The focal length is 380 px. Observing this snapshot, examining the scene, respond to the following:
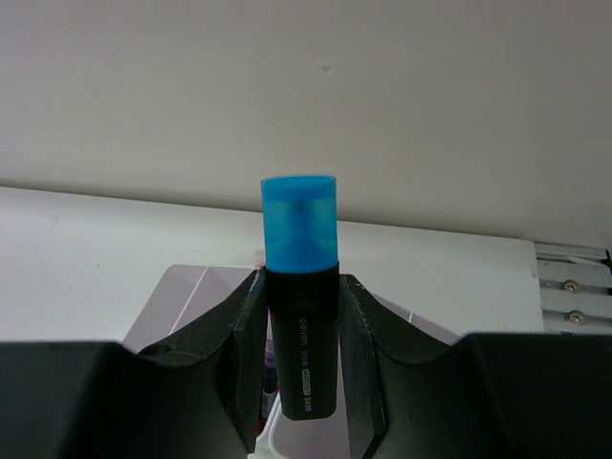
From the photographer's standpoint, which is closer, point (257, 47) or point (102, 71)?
point (257, 47)

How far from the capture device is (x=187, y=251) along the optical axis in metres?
0.40

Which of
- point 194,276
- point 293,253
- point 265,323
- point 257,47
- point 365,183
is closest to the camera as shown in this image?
point 265,323

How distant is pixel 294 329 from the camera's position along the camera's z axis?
12.5 cm

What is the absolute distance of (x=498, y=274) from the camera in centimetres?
33.8

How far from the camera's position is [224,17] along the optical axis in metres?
0.24

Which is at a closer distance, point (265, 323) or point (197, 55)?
point (265, 323)

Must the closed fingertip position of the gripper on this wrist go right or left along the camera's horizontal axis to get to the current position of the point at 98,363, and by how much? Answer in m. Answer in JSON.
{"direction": "left", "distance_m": 0.018}

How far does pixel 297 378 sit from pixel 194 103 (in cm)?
25.0

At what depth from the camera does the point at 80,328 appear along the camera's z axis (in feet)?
1.20

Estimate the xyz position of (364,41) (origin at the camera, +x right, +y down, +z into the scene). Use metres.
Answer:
(0.039, -0.117, 0.234)

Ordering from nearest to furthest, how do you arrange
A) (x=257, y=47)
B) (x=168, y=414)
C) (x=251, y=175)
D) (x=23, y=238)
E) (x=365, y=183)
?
1. (x=168, y=414)
2. (x=257, y=47)
3. (x=365, y=183)
4. (x=251, y=175)
5. (x=23, y=238)

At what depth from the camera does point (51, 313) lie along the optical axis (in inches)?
14.98

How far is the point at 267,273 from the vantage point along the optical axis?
0.13m

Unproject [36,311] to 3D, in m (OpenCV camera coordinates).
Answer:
(-0.274, 0.086, 0.384)

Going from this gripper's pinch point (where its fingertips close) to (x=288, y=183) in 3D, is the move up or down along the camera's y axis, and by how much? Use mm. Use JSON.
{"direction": "up", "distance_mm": 35}

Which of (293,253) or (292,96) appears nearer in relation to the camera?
(293,253)

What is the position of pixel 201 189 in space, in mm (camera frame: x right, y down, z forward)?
(-110, -42, 410)

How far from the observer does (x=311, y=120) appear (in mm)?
296

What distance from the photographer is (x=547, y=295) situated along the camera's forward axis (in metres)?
0.34

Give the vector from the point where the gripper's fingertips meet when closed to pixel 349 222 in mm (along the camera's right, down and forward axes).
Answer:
(49, -27, 245)

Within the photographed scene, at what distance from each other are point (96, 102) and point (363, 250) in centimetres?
28.0

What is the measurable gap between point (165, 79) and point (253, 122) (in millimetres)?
75

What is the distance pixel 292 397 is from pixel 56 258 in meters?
0.39

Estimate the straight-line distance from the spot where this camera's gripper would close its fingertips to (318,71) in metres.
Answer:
0.17

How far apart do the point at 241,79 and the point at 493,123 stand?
185 millimetres

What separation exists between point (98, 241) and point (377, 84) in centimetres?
34.6
